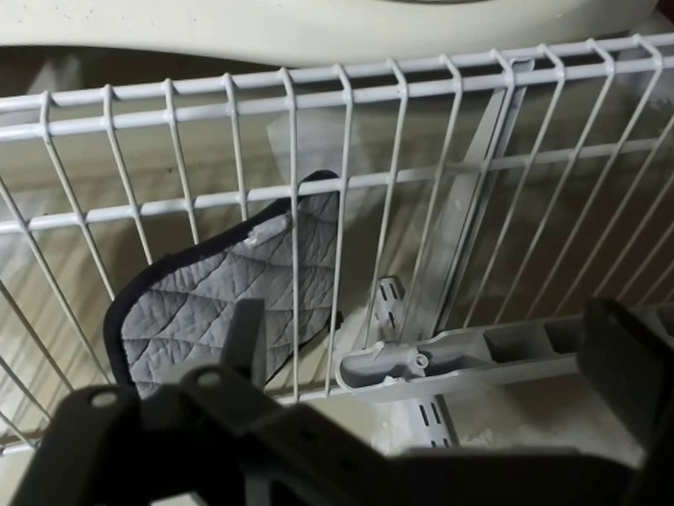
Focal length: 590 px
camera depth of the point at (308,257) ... 0.320 m
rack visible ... yes
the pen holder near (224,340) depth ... can't see any pen holder
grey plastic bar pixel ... (520,346)
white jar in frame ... no
